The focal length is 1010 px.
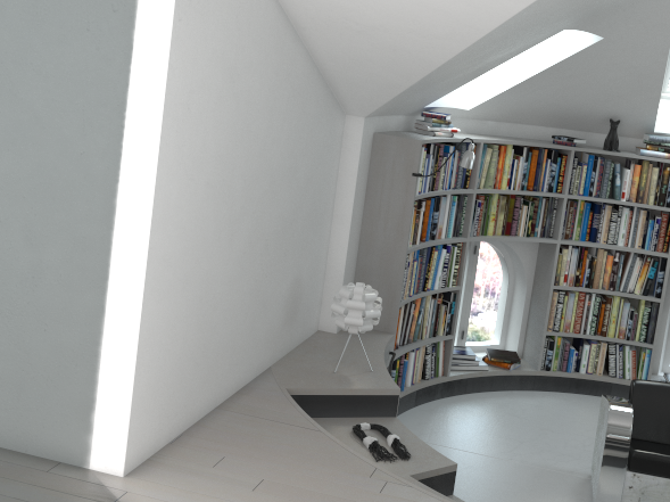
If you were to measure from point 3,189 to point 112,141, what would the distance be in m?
0.56

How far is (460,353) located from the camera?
8.23 m

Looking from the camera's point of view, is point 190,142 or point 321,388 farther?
point 321,388

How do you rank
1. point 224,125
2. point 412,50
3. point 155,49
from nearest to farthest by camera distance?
1. point 155,49
2. point 224,125
3. point 412,50

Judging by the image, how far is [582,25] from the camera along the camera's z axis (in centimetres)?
654

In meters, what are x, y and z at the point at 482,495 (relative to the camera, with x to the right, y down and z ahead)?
(0.92, 1.51, 6.33)

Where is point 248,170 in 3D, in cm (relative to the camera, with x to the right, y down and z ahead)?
(-44, -41, 518)

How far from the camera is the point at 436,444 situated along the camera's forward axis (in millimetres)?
7049

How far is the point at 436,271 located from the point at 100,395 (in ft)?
11.7

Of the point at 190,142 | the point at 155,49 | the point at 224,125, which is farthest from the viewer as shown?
the point at 224,125

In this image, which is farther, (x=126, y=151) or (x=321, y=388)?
(x=321, y=388)

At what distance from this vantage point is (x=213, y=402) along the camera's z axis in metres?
5.33

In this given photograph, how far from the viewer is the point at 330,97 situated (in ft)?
20.5

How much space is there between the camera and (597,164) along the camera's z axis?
8.08 meters

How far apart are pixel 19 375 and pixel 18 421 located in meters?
0.21

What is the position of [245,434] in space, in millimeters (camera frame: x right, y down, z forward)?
(-432, 889, 5081)

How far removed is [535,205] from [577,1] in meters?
3.06

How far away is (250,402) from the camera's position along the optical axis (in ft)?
18.1

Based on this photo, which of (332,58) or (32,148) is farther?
(332,58)

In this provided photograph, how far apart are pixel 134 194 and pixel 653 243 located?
5207mm

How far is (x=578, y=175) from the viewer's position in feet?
26.5

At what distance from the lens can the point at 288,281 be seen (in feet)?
20.1

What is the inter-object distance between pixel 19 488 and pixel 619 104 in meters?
5.43
